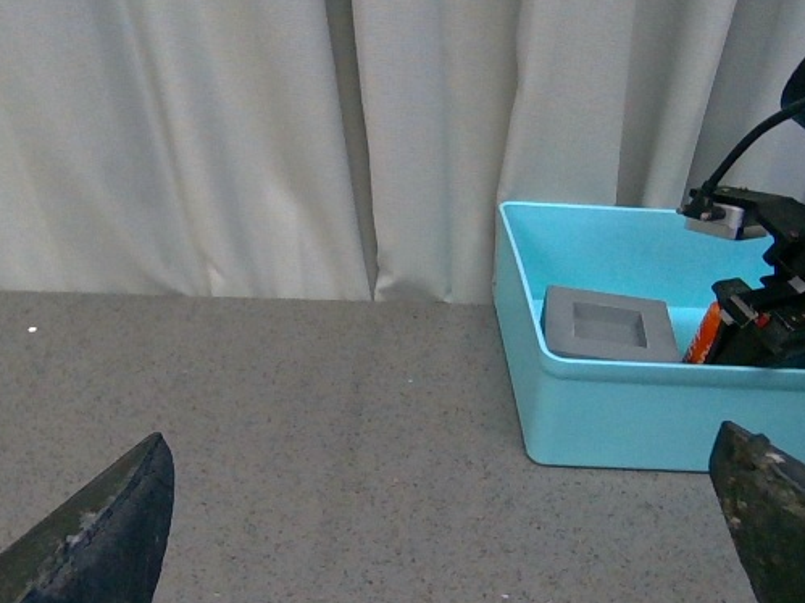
[request] Where does the blue box seen at 633,408 sit laterally compared with the fingertips?
[reply] The horizontal offset in the image from the tool tip to the blue box seen at 633,408 is 6.2 inches right.
[request] Robot, how far forward along the gripper's axis is the blue box seen at 633,408 from your fingertips?
[reply] The axial distance from the jaws to the blue box seen at 633,408 is 10.1 inches.
